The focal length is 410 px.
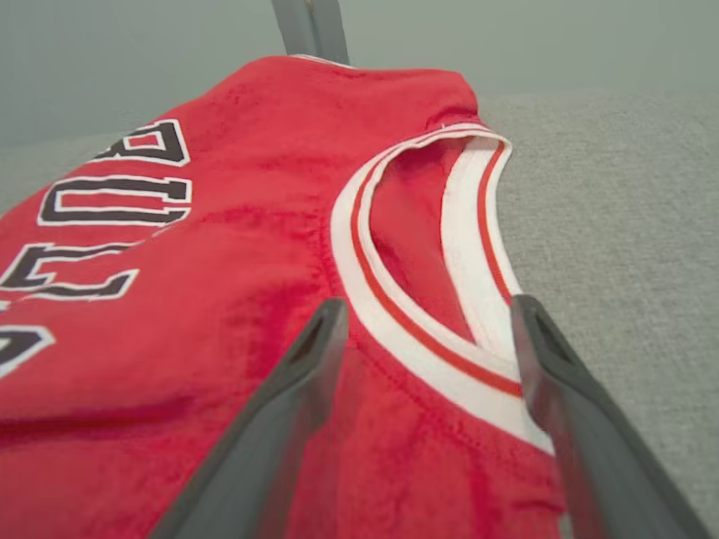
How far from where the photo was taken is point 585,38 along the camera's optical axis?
48.5 centimetres

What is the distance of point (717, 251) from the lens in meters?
0.135

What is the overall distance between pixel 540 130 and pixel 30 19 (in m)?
0.596

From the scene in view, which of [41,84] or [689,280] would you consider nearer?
[689,280]

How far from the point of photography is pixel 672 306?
0.123 metres

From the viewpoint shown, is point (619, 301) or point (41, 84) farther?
point (41, 84)

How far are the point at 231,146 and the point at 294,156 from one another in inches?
1.29

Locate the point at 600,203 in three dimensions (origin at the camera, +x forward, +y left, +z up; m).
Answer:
(0.162, -0.100, 0.028)

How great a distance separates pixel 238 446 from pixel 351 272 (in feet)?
0.274

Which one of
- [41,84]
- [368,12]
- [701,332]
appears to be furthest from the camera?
[41,84]

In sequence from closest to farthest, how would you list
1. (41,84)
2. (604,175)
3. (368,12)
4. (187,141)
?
(604,175)
(187,141)
(368,12)
(41,84)

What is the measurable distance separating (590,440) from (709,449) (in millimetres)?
64

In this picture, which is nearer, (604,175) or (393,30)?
(604,175)

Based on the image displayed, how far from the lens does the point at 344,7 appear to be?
19.19 inches

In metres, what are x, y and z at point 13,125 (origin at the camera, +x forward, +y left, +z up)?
(0.606, 0.466, 0.195)

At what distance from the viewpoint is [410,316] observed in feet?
0.418

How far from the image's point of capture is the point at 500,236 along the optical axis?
15.6 centimetres

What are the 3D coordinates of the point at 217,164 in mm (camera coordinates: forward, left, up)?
(199, 64, 48)

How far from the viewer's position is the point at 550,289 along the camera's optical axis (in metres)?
0.135

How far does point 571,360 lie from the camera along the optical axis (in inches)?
3.09

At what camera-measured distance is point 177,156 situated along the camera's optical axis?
0.200 metres

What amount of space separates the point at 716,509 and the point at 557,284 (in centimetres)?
7.5

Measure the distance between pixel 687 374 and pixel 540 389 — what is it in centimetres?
6.5
